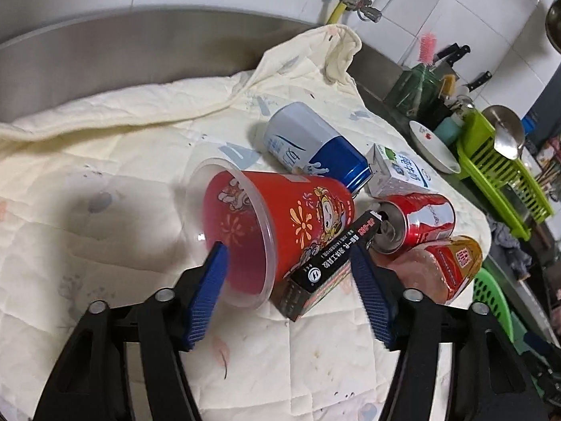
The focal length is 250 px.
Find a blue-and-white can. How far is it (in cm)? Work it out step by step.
Position in the image: (313, 148)
Opposite edges: (272, 115), (358, 190)
Size in pixels = sqrt((358 - 272)^2 + (190 - 115)^2) = 114 px
True size: about 11.0 cm
Depth = focal length * true size / size in pixels = 250 * 11.0 / 114 = 24.1 cm
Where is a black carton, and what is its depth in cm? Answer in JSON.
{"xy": [328, 269], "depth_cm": 15.3}
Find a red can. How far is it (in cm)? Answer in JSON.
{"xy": [416, 221], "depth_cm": 20.9}
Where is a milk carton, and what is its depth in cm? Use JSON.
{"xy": [399, 173], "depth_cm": 28.6}
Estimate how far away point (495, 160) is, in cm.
47.9
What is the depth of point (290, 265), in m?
0.13
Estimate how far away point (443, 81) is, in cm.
62.8
